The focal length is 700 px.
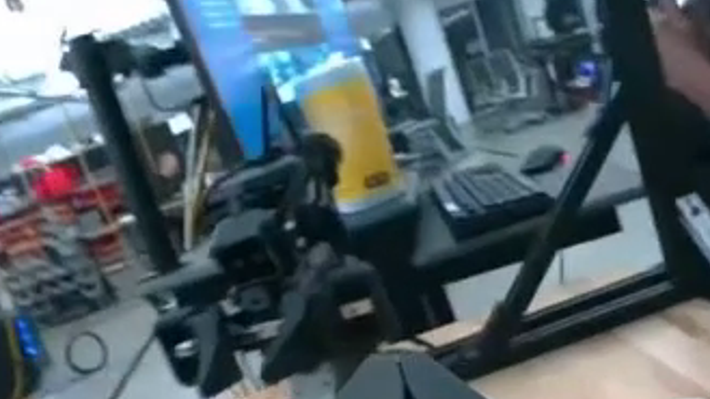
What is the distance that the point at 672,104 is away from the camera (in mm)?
713

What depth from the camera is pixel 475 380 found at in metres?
0.726

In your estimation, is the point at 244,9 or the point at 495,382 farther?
the point at 244,9

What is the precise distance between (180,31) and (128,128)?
241mm

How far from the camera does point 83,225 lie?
16.915 feet

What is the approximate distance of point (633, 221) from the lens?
1008mm

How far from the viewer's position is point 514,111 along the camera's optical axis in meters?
5.200

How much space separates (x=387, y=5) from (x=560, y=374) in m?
4.686

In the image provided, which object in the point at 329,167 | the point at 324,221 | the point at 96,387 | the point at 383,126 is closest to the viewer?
the point at 324,221

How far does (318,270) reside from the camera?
0.510m

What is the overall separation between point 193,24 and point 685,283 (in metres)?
0.695

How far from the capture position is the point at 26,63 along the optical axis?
4782mm

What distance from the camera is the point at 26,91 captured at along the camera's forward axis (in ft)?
16.335

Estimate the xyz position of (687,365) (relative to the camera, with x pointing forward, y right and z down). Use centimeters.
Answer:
(61.2, 29.3, 14.7)

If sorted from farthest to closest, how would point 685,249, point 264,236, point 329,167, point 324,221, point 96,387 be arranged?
point 96,387, point 329,167, point 685,249, point 324,221, point 264,236

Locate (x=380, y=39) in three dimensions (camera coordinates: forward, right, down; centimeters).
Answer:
(512.4, 17.8, -113.4)

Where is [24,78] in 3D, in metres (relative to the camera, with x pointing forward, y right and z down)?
(4.925, -2.331, -0.848)

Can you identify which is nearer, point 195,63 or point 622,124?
point 622,124

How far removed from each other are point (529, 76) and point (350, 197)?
4.419m

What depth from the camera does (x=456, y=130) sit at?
5111 millimetres

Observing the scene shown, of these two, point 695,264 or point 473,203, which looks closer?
point 695,264

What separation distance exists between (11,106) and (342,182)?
4653mm

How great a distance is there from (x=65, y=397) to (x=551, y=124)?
386.7cm
